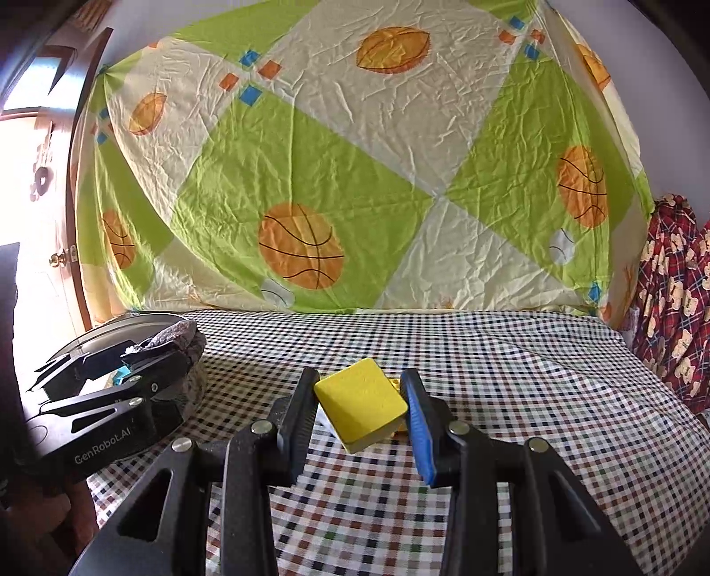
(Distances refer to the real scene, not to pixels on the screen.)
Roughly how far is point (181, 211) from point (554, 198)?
0.725 m

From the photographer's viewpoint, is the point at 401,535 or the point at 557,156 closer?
the point at 401,535

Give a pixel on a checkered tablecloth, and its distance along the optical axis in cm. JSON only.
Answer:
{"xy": [510, 377], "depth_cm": 28.9}

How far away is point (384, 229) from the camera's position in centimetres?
44.1

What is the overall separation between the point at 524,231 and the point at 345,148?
33.9 centimetres

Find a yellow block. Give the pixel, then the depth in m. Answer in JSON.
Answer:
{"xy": [362, 406], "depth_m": 0.098}

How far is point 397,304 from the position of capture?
0.498m

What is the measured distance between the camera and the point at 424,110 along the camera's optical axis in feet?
1.178

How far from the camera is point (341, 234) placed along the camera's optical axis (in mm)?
449

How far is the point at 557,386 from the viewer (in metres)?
0.252

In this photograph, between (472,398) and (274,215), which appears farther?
(274,215)

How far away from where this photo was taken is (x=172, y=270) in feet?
1.696

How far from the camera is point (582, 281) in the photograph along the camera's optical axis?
0.394m

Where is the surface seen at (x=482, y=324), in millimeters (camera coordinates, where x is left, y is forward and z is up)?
(-208, 425, -33)

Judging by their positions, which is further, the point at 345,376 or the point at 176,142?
the point at 176,142

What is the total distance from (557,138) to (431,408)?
54.7 centimetres

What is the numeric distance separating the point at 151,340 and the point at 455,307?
466mm

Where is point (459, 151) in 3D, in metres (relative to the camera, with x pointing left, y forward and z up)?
(-0.167, 0.378, 0.254)

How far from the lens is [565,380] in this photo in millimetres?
259
